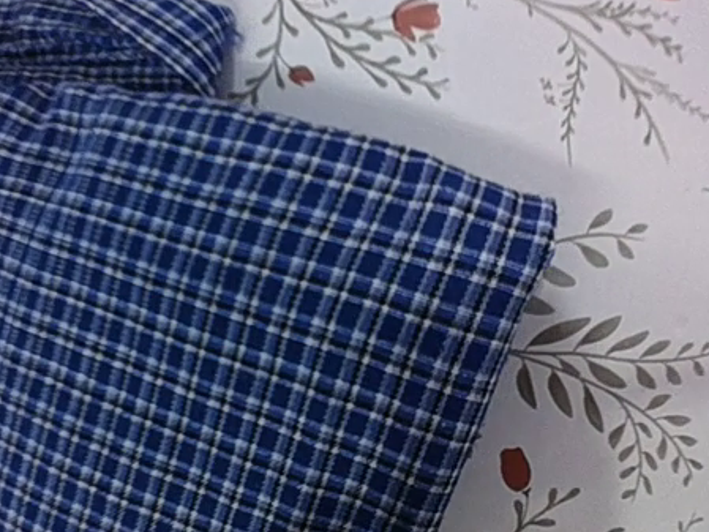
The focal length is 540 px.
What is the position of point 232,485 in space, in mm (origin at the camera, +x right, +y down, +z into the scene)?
(-23, 42, 96)

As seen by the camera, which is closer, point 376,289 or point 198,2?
point 376,289

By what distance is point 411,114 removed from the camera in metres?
0.12

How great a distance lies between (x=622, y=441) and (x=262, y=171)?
3.59 inches

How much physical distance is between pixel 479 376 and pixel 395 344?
0.054 ft

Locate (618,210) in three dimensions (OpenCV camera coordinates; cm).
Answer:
(5.5, -1.2, 10.3)

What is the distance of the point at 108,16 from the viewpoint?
114 millimetres

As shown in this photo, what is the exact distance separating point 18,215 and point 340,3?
90 millimetres

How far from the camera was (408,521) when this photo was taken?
95 mm

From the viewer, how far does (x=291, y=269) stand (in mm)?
100

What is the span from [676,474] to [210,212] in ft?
0.36

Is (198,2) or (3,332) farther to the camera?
(198,2)

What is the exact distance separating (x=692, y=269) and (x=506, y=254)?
0.04m

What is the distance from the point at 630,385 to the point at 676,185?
4.3 centimetres

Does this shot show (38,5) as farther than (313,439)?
Yes

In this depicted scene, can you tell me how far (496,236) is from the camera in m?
0.10

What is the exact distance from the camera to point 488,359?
0.10m

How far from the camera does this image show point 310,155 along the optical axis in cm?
10.2

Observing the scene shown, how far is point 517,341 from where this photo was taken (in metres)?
0.10

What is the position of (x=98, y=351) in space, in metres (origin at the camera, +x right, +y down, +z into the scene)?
(-0.052, 0.017, 0.100)

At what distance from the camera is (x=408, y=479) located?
0.10 meters
